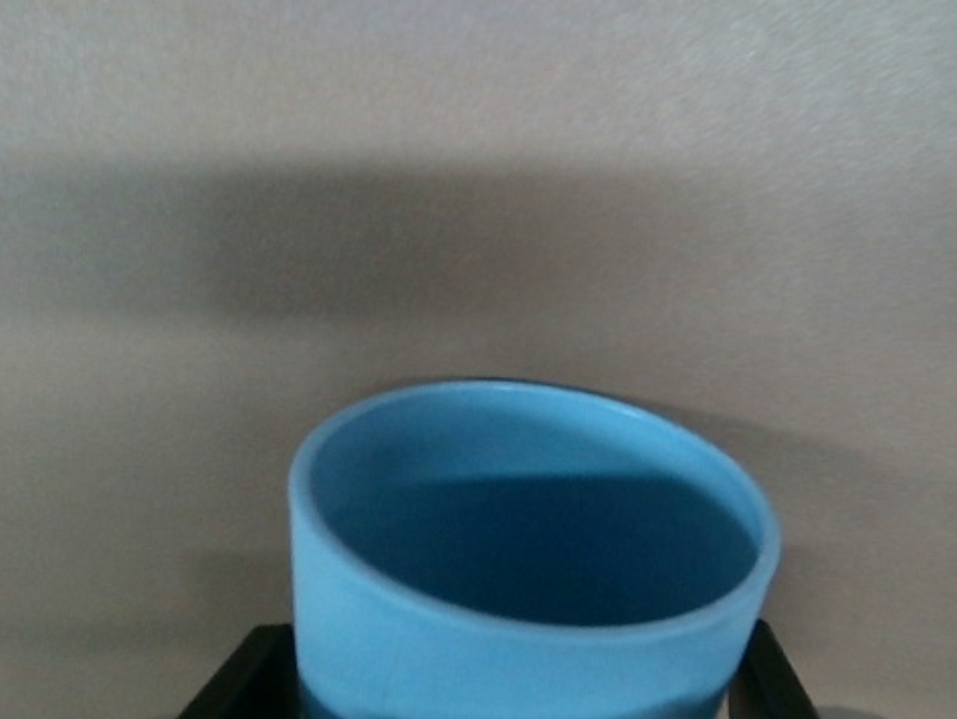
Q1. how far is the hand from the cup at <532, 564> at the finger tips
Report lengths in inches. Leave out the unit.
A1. 0.7

